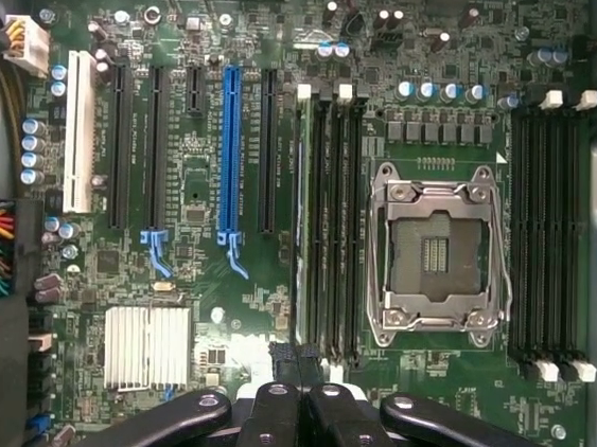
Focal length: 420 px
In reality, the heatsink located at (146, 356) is 4.4 cm wide.
